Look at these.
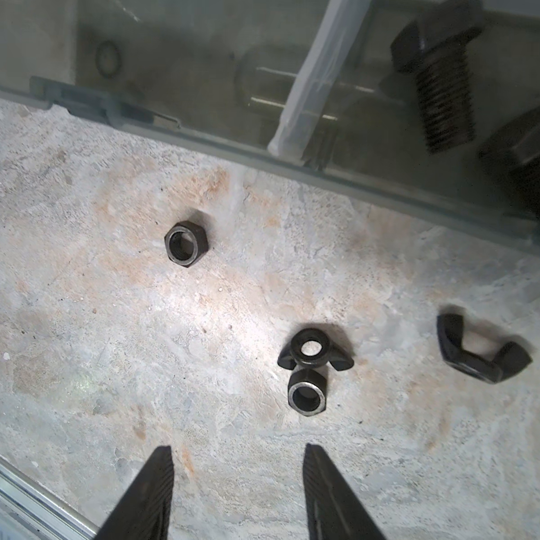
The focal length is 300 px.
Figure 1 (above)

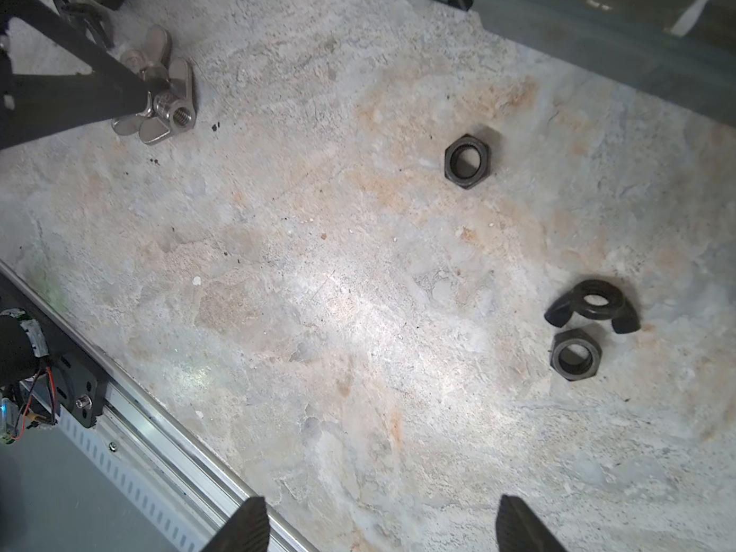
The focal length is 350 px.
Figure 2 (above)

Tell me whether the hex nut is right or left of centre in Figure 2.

right

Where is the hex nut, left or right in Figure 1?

left

